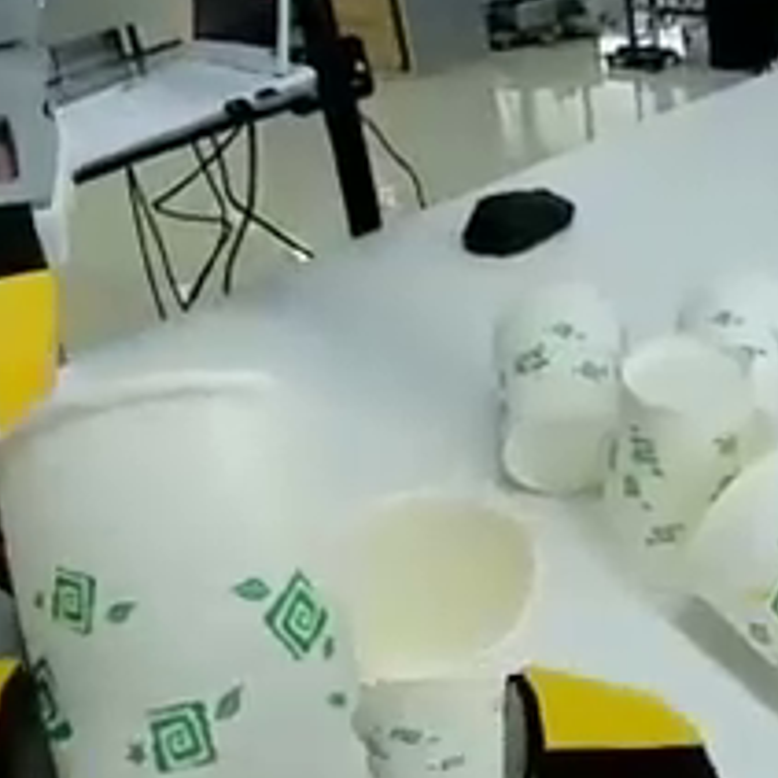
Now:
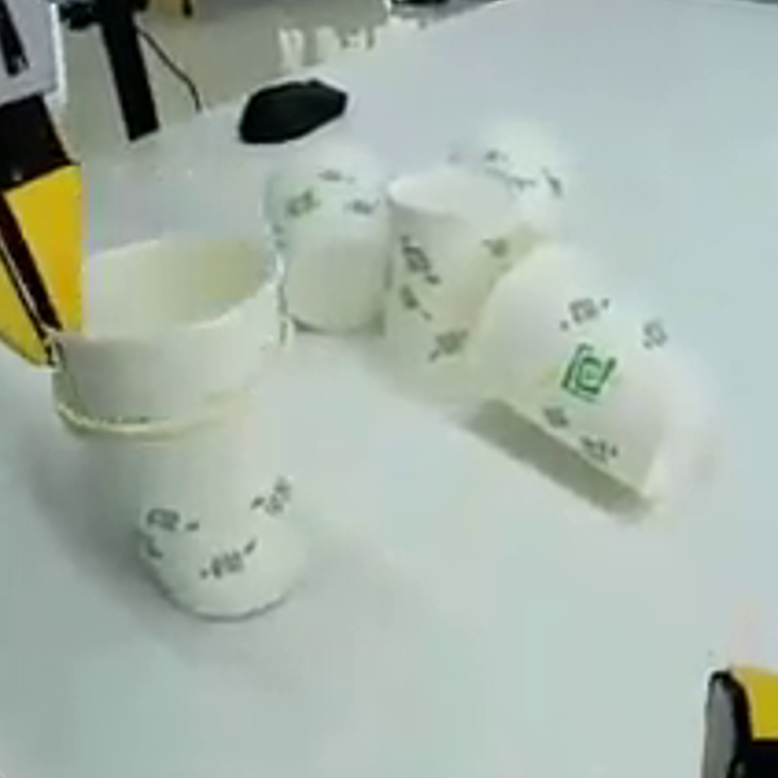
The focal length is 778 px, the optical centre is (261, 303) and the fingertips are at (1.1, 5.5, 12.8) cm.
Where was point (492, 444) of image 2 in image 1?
[696, 645]
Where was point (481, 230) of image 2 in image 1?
[712, 427]
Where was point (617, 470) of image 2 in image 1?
out of view
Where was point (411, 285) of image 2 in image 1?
[635, 474]
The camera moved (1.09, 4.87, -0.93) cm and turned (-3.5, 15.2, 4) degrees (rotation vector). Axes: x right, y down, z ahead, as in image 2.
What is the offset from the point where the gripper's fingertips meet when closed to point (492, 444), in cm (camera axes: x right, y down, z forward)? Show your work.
In image 1: (696, 645)
Lens distortion: too large to triangulate
Depth ≈ 30.2 cm
Right of the camera ≈ 9.4 cm
Down from the camera ≈ 5.7 cm
Offset = (right, down, depth) − fingertips = (9.4, 5.7, 30.2) − (1.1, 5.5, 12.8) = (8.3, 0.2, 17.4) cm
Between the fingers? no
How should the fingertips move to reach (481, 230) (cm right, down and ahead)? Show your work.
In image 1: (712, 427)
Lens distortion: too large to triangulate
Depth ≈ 29.7 cm
Right of the camera ≈ 8.7 cm
Down from the camera ≈ -2.9 cm
Offset = (right, down, depth) − fingertips = (8.7, -2.9, 29.7) − (1.1, 5.5, 12.8) = (7.6, -8.4, 16.9) cm
Between the fingers? no
